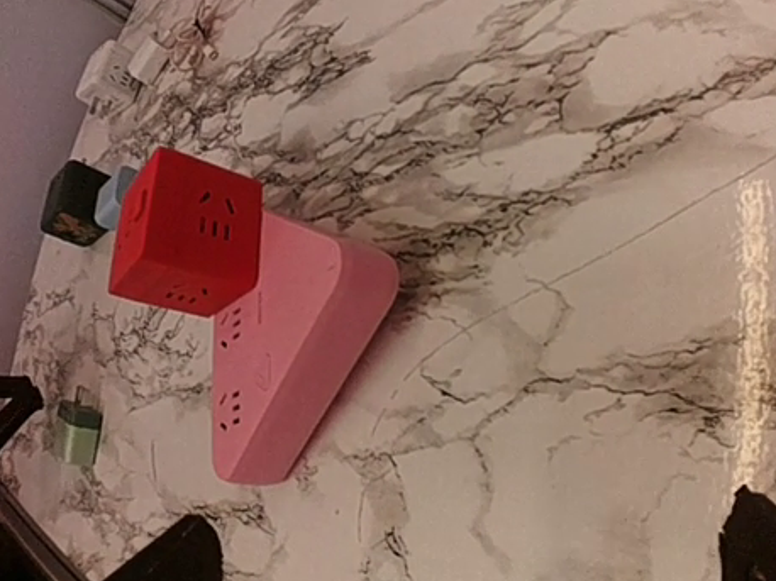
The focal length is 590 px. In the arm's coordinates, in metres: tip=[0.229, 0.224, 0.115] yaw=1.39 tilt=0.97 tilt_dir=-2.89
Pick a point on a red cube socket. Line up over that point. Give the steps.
Red cube socket: pixel (187, 251)
Where the gripper would land: (631, 514)
Gap right in the image ≈ -0.162 m
Gap up in the image ≈ 0.109 m
Image right, in the arm's axes = (cos(yaw), sin(yaw)) = (cos(1.39), sin(1.39)) = (0.180, 0.984)
Image up, in the arm's axes = (-sin(yaw), cos(yaw)) = (-0.984, 0.180)
Move = gap right × image right + gap up × image up = -0.162 × (0.180, 0.984) + 0.109 × (-0.984, 0.180) = (-0.136, -0.140) m
New position = tip + move = (0.229, 0.224) + (-0.136, -0.140) = (0.093, 0.084) m
Length of the move = √((-0.136)² + (-0.140)²) = 0.195 m
Lined up before the move (within 0.02 m)? 0.195 ≥ 0.02, so no
